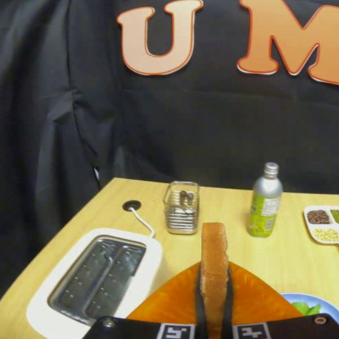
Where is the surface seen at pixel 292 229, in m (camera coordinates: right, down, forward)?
(0.294, 0.169, 0.471)

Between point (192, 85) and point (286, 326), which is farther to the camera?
point (192, 85)

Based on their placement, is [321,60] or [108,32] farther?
[108,32]

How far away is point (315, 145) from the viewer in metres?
0.598

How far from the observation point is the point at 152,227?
1.761 ft

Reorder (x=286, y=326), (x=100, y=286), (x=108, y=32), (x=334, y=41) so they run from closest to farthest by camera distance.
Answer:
(x=286, y=326)
(x=100, y=286)
(x=334, y=41)
(x=108, y=32)

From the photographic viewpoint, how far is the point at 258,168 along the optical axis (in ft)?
2.356

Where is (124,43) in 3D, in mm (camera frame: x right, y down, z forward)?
(-187, -519, 690)

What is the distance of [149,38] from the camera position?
0.647m

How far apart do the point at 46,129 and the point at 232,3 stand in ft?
2.623

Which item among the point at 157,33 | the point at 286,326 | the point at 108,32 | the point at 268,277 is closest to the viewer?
the point at 286,326

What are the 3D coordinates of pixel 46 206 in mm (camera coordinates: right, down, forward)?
(-510, 167, 807)

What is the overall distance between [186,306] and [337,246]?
49.3 cm

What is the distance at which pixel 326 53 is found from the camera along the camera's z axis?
0.440 m

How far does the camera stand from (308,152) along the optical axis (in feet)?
2.026

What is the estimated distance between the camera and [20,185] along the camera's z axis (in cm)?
70.4

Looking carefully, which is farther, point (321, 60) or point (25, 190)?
point (25, 190)

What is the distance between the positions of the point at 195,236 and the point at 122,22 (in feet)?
2.776

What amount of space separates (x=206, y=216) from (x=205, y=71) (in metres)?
0.492

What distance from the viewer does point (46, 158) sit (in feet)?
2.569

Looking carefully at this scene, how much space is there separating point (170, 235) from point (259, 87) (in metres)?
0.532

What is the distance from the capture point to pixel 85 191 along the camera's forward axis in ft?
3.226

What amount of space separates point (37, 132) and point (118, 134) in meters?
0.356
